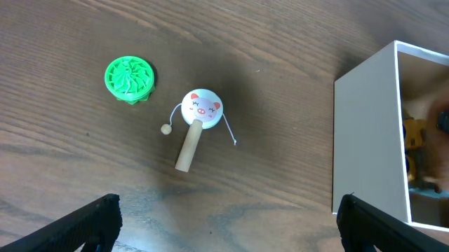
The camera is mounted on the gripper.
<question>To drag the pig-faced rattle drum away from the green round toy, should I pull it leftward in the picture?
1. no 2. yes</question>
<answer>1</answer>
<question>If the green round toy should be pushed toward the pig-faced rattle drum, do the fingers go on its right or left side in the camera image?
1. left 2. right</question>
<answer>1</answer>
